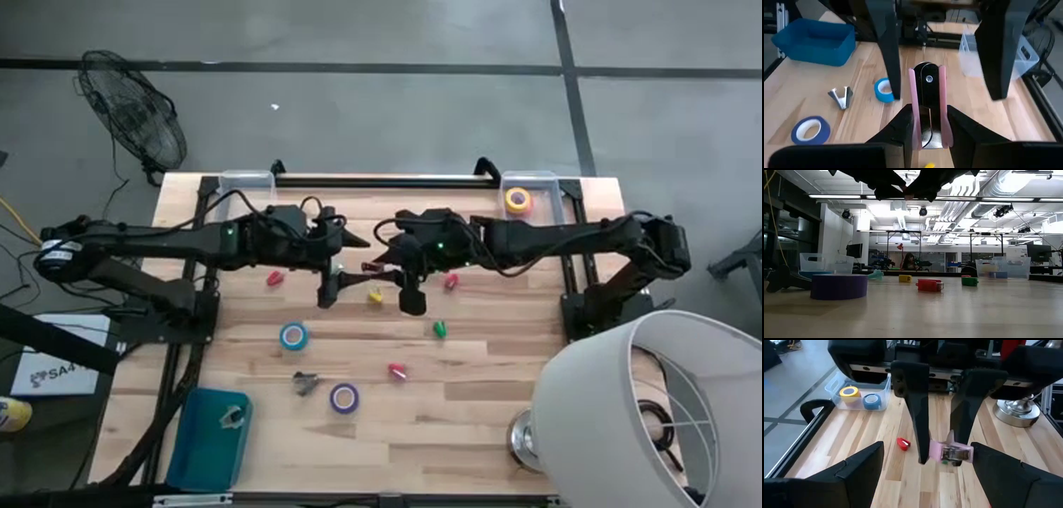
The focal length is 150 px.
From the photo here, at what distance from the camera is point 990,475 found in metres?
0.084

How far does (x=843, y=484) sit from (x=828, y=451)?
40.6 cm

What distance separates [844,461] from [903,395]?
90mm

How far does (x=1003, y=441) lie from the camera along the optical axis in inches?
17.02

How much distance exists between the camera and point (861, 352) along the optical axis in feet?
0.376

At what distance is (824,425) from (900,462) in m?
0.282

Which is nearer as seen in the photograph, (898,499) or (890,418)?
(898,499)

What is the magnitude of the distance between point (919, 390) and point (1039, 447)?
465mm

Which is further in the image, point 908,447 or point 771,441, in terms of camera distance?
point 771,441

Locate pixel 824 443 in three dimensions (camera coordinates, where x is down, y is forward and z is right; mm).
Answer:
(52, 421, -254)

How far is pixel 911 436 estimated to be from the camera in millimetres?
445

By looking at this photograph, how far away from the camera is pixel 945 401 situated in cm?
56.6

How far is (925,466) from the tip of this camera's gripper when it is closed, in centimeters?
28.0

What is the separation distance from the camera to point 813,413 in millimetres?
502

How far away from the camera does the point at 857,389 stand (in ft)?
1.706

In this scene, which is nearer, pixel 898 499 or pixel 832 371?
pixel 898 499

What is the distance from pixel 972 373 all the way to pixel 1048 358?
0.201ft

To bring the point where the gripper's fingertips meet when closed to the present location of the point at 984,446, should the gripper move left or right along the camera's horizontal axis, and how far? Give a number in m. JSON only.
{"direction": "right", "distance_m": 0.034}

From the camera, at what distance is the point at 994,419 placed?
19.57 inches

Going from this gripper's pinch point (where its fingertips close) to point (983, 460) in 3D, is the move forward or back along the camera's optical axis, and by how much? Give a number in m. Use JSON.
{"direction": "back", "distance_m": 0.020}

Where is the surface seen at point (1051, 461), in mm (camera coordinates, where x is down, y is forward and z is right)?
(93, 386, 354)

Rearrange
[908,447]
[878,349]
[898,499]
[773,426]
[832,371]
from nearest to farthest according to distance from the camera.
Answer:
[878,349]
[898,499]
[908,447]
[773,426]
[832,371]

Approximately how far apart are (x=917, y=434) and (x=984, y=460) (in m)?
0.050

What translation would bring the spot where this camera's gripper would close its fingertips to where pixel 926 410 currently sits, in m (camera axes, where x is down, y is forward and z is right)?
(-0.030, 0.009, -0.001)

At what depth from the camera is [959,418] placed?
124 mm

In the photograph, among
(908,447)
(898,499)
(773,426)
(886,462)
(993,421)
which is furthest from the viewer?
(773,426)

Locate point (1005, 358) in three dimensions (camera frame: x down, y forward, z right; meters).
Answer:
(-0.060, 0.135, 0.082)
